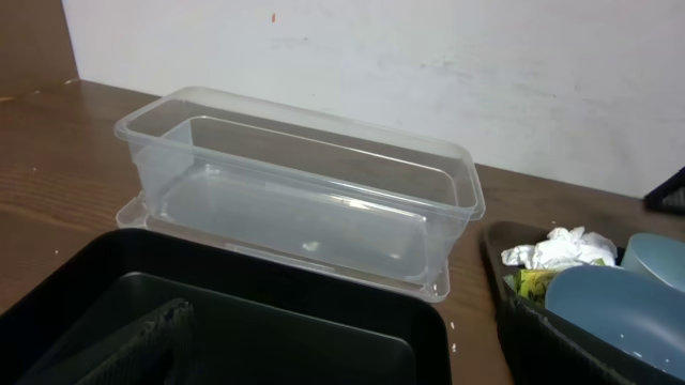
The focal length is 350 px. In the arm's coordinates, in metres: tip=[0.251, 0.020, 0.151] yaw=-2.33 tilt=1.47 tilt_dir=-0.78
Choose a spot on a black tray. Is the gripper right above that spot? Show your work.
Black tray: pixel (295, 326)
Where the gripper would land: below the image
Error right in the image: about -0.007 m
Error up in the image: about 0.115 m
Image right, in the arm's axes = (cos(yaw), sin(yaw)) = (cos(-2.33), sin(-2.33)) = (-0.688, -0.725)
Image up, in the arm's axes = (-sin(yaw), cos(yaw)) = (0.725, -0.688)
Move = error right * image right + error up * image up = -0.007 * (-0.688, -0.725) + 0.115 * (0.725, -0.688) = (0.088, -0.074) m
New position = tip + move = (0.251, 0.020) + (0.088, -0.074) = (0.339, -0.054) m
Length of the move = sqrt(0.088^2 + (-0.074)^2) = 0.115 m
Lined up (within 0.02 m)? 0.115 >= 0.02, so no
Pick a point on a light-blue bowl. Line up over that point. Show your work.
Light-blue bowl: pixel (612, 301)
Where the gripper would land: below the image
Error right in the image: about 0.281 m
Error up in the image: about 0.156 m
Image right, in the arm's axes = (cos(yaw), sin(yaw)) = (cos(-2.33), sin(-2.33)) = (-0.688, -0.725)
Image up, in the arm's axes = (-sin(yaw), cos(yaw)) = (0.725, -0.688)
Move = error right * image right + error up * image up = 0.281 * (-0.688, -0.725) + 0.156 * (0.725, -0.688) = (-0.080, -0.311) m
New position = tip + move = (0.251, 0.020) + (-0.080, -0.311) = (0.171, -0.291) m
Length of the move = sqrt((-0.080)^2 + (-0.311)^2) = 0.321 m
Lined up before moving (within 0.02 m)? 0.321 >= 0.02, so no
